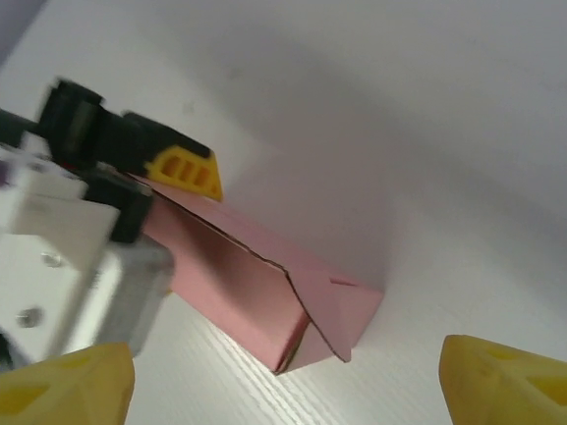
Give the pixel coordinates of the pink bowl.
I can't tell, because I don't see any pink bowl.
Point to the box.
(256, 287)
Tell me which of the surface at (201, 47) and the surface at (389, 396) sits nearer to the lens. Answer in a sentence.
The surface at (389, 396) is nearer the lens.
